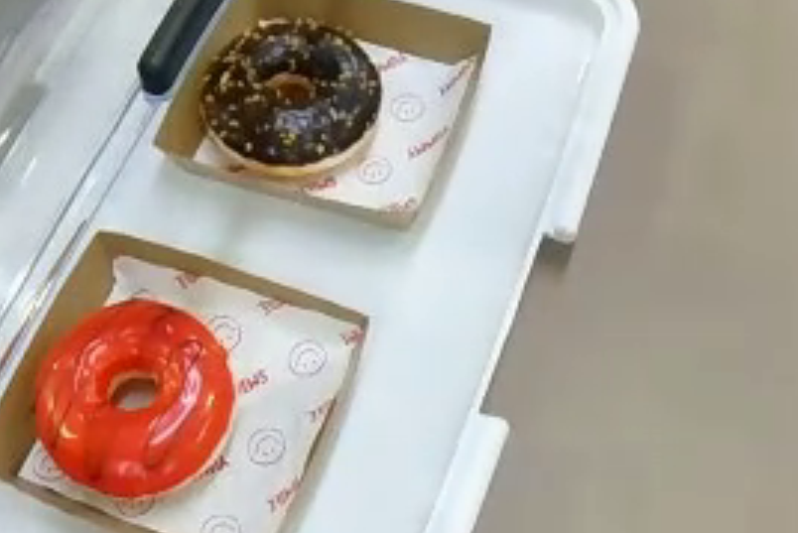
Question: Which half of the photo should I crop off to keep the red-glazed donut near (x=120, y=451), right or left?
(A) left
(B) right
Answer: B

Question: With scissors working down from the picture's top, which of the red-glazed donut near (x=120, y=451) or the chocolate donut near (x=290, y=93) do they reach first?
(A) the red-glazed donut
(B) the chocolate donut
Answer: B

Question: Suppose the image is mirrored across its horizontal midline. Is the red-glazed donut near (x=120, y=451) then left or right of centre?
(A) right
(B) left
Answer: B

